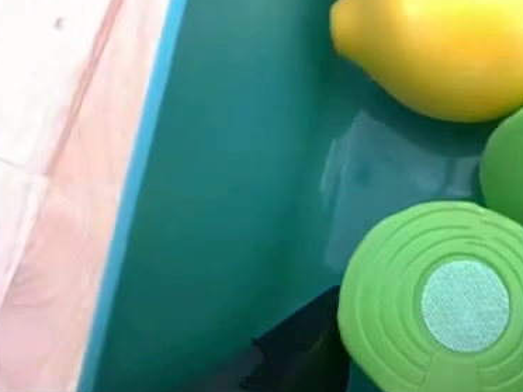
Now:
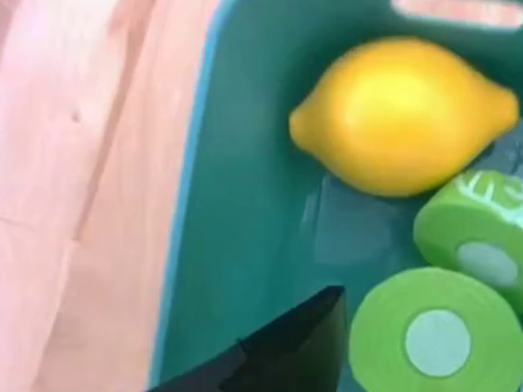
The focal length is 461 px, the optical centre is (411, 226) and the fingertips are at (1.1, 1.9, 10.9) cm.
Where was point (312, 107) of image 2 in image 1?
out of view
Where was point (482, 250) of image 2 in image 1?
out of view
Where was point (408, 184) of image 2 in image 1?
[480, 103]
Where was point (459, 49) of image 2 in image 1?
out of view
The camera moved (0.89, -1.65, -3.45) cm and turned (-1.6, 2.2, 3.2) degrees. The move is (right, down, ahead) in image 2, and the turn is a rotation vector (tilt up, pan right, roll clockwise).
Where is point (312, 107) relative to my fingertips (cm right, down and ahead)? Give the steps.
In image 1: out of view, so can't triangulate
Depth by eye ≈ 11.8 cm
Right of the camera = (x - centre x) * depth / focal length = (312 - 411) * 11.8 / 461 = -2.5 cm
Down from the camera = (y - centre y) * depth / focal length = (107 - 226) * 11.8 / 461 = -3.0 cm
From the fingertips = (right, down, depth) - fingertips = (-2.5, -3.0, 11.8) - (1.1, 1.9, 10.9) = (-3.6, -4.9, 0.9) cm
Between the fingers? no
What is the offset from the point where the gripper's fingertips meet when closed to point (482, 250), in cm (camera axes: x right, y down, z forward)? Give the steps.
In image 1: out of view, so can't triangulate
Depth by eye ≈ 12.6 cm
Right of the camera = (x - centre x) * depth / focal length = (482 - 411) * 12.6 / 461 = 1.9 cm
Down from the camera = (y - centre y) * depth / focal length = (250 - 226) * 12.6 / 461 = 0.7 cm
From the fingertips = (right, down, depth) - fingertips = (1.9, 0.7, 12.6) - (1.1, 1.9, 10.9) = (0.8, -1.2, 1.7) cm
Between the fingers? no
